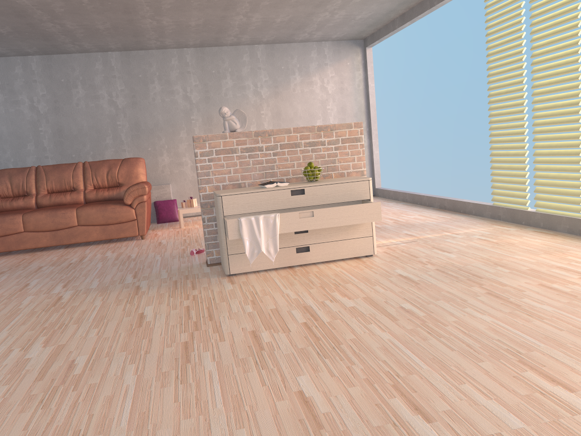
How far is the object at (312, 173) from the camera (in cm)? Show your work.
Endpoints: (302, 173), (321, 173)
Physical size ≈ 15.2 cm
Size in pixels = 321 − 302 = 19 px
Focal length ≈ 500 px
Distance = focal length × physical size / size in pixels = 500 × 15.2 / 19 = 400.0 cm
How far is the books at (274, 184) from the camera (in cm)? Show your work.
Endpoints: (259, 185), (288, 182)
Physical size ≈ 22.5 cm
Size in pixels = √((288 − 259)² + (185 − 182)²) = 29 px
Distance = focal length × physical size / size in pixels = 500 × 22.5 / 29 = 387.9 cm
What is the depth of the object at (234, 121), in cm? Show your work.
Endpoints: (219, 115), (246, 115)
Physical size ≈ 21.6 cm
Size in pixels = 246 − 219 = 27 px
Distance = focal length × physical size / size in pixels = 500 × 21.6 / 27 = 400.0 cm
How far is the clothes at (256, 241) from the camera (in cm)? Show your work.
Endpoints: (251, 216), (251, 264)
Physical size ≈ 33.7 cm
Size in pixels = 264 − 216 = 48 px
Distance = focal length × physical size / size in pixels = 500 × 33.7 / 48 = 351.0 cm
